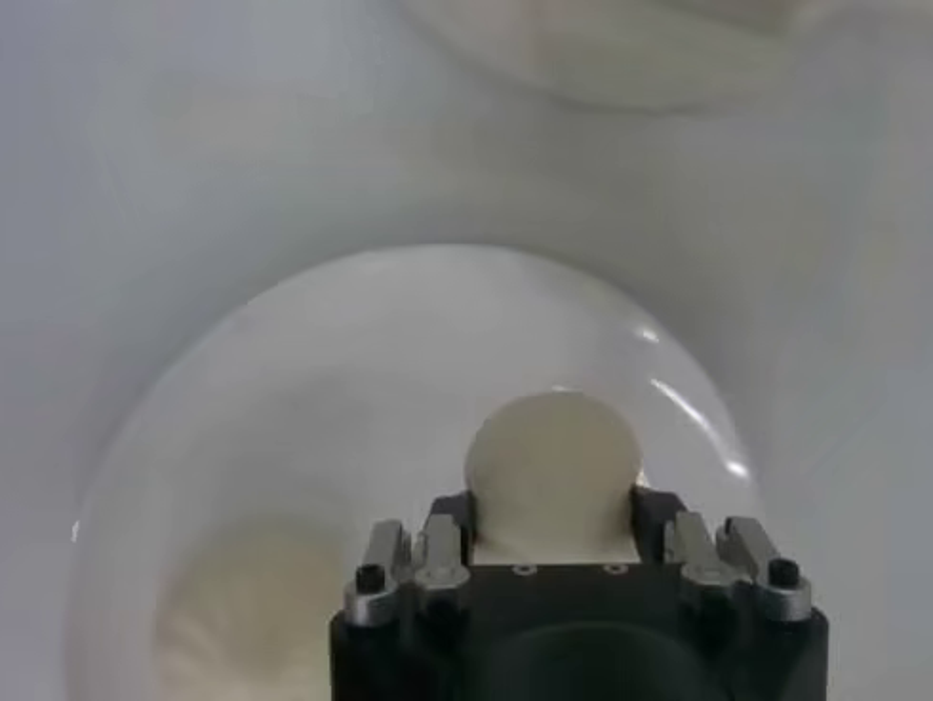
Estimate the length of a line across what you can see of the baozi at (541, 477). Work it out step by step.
Actual size ~ 6.3 cm
Endpoints: (465, 477), (640, 477)
Size in pixels = 640 - 465 = 175 px
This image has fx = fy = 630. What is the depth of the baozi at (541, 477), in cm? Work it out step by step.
Distance = focal length * actual size / size in pixels = 630 * 6.3 / 175 = 22.7 cm
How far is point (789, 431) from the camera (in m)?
0.353
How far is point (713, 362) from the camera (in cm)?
34.1
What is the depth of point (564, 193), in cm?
32.0
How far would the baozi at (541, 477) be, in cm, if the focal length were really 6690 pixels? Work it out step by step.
Distance = focal length * actual size / size in pixels = 6690 * 6.3 / 175 = 240.8 cm
